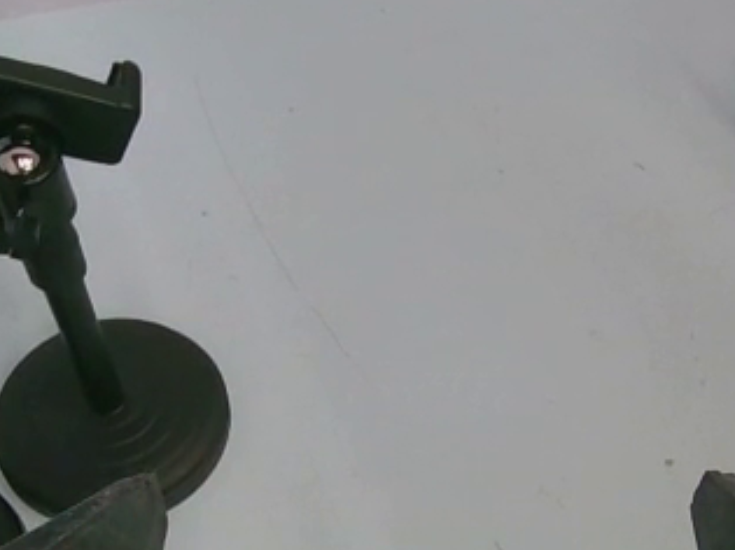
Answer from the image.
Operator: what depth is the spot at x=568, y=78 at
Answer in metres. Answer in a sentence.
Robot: The depth is 0.645 m.
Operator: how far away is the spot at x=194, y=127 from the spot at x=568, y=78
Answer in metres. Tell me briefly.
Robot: About 0.256 m, straight-line.
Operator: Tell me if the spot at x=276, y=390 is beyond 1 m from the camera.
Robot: No.
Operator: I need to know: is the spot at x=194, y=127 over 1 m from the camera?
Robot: No.
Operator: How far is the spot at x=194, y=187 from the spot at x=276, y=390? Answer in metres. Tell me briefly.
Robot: approx 0.151 m
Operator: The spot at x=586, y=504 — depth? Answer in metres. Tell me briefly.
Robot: Maybe 0.438 m.
